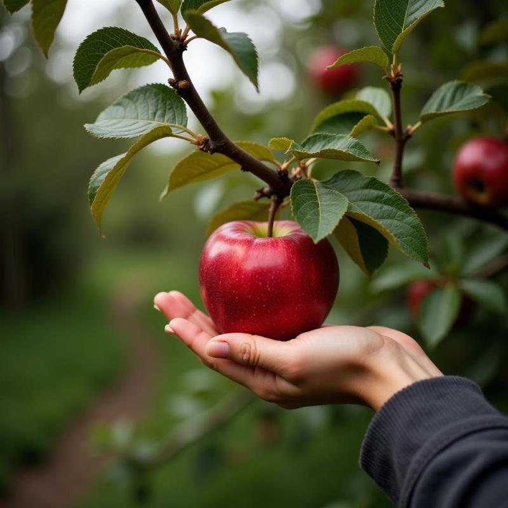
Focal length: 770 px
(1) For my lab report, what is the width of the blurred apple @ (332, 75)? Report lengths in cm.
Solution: 6.9cm or so.
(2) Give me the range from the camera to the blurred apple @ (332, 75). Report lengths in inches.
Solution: Its depth is about 41.0in.
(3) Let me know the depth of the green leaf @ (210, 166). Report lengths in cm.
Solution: Approximately 52.1cm.
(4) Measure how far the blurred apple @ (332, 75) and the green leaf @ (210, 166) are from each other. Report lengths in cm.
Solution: Straight line: 56.8cm.
